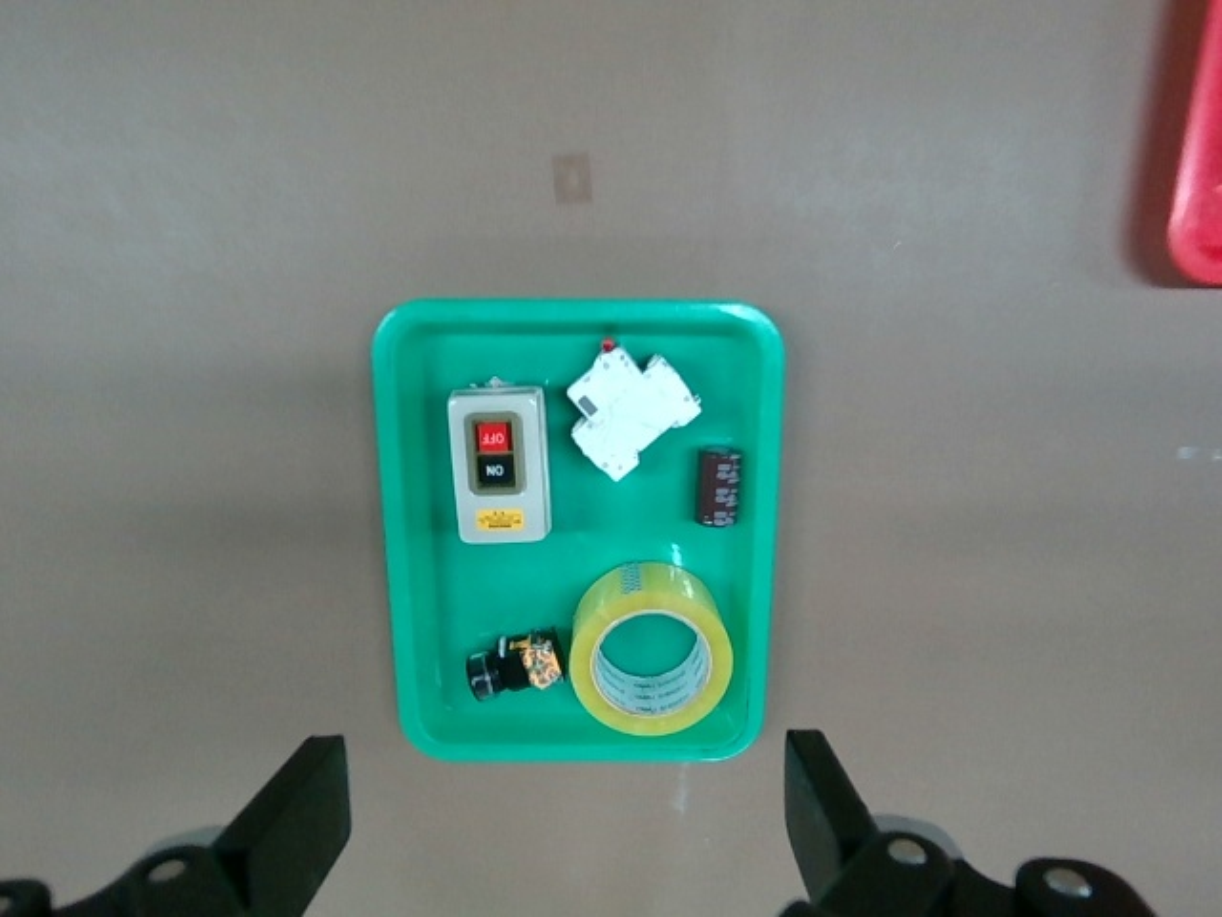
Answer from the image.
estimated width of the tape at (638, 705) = 106 mm
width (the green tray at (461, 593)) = 260 mm
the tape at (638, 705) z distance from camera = 519 mm
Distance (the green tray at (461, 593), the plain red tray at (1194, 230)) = 540 mm
